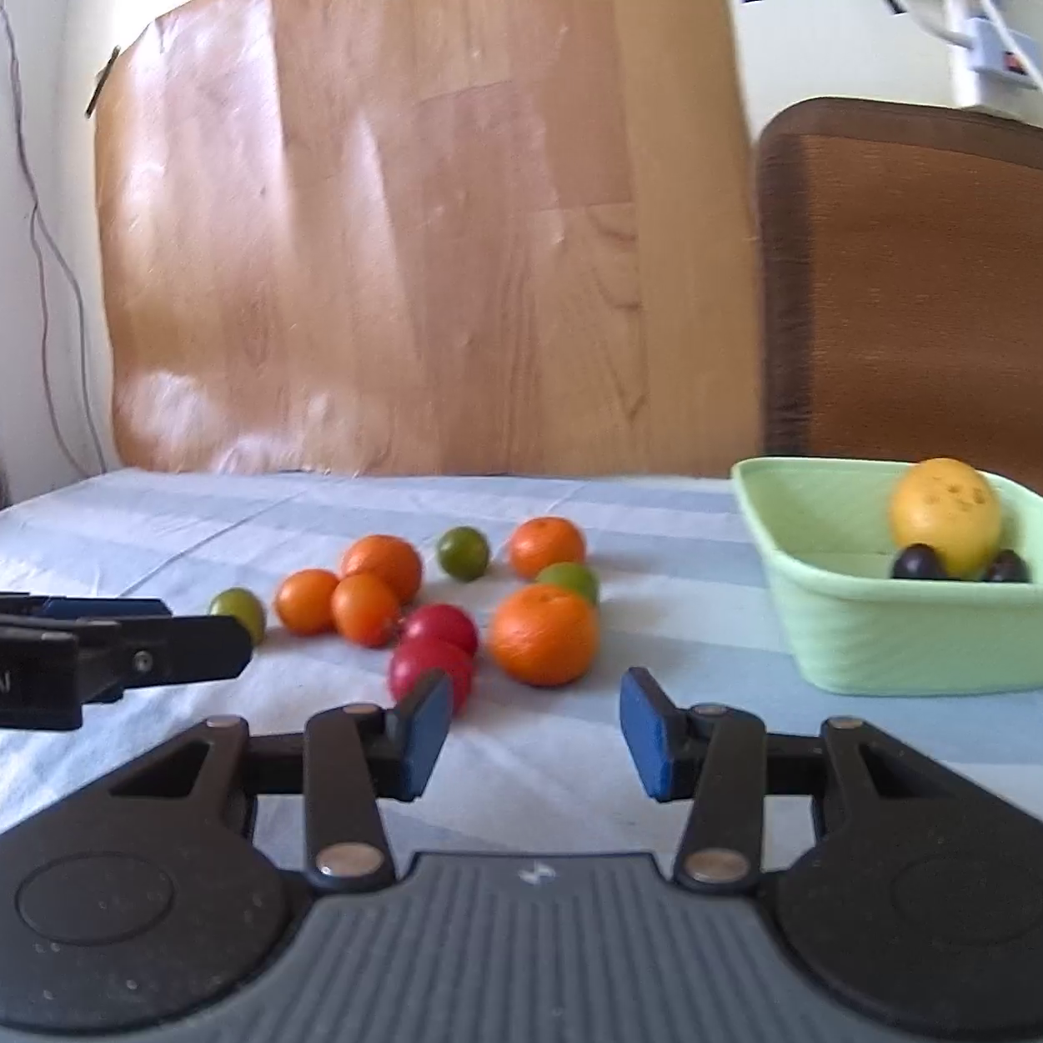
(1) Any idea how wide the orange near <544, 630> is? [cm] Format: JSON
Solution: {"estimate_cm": 4.0}
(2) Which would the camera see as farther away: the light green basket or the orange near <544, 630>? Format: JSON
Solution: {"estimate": "orange"}
